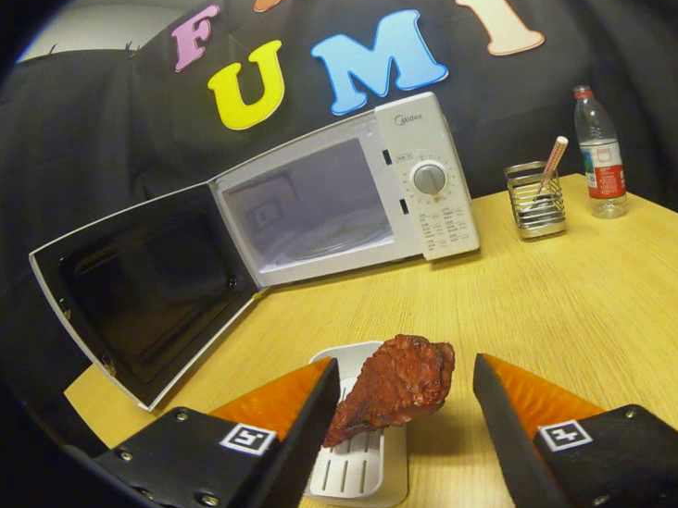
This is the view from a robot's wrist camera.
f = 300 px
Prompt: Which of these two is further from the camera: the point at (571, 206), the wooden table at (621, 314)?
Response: point at (571, 206)

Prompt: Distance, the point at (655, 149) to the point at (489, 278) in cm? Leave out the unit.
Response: 65.7

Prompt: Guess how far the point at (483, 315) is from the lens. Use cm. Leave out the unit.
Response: 25.7

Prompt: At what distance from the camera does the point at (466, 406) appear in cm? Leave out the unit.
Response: 16.7

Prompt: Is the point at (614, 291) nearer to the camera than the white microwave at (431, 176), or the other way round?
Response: point at (614, 291)

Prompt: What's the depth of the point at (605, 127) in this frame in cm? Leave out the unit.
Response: 25.6

